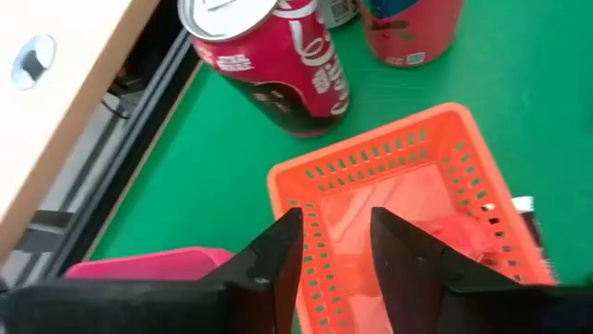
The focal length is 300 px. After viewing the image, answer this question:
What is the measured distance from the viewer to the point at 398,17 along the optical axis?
171 millimetres

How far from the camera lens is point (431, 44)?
0.20m

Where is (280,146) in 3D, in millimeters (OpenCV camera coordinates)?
(-15, -19, 246)

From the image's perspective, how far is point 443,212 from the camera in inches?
7.60

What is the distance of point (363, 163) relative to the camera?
7.48 inches

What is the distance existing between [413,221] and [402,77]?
0.11m

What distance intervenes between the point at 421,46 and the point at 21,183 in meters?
0.40

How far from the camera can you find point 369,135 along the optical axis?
166 millimetres

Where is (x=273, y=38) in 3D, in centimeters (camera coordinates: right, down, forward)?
(-1.1, -5.8, 13.3)

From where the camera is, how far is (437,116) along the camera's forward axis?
0.518 feet

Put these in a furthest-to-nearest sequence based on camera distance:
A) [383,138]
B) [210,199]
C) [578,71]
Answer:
[210,199], [578,71], [383,138]

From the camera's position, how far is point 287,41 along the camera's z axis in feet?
0.45

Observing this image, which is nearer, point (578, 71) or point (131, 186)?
point (578, 71)

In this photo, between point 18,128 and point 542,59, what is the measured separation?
19.54 inches

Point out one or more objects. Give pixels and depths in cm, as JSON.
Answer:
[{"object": "red candy", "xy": [459, 233], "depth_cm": 15.5}]

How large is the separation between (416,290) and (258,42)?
0.12 metres

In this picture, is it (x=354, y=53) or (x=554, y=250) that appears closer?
(x=554, y=250)

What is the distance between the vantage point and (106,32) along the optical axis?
32.1 centimetres
